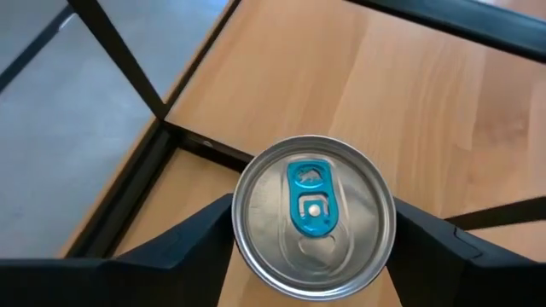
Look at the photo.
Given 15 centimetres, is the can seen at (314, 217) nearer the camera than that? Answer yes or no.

yes

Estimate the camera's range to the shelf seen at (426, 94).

approx. 21.0 centimetres

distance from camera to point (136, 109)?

approx. 118.7 centimetres

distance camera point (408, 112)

approx. 20.3 centimetres

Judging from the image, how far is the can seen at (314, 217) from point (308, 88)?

approx. 14.1 centimetres

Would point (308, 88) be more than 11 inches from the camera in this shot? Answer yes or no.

no

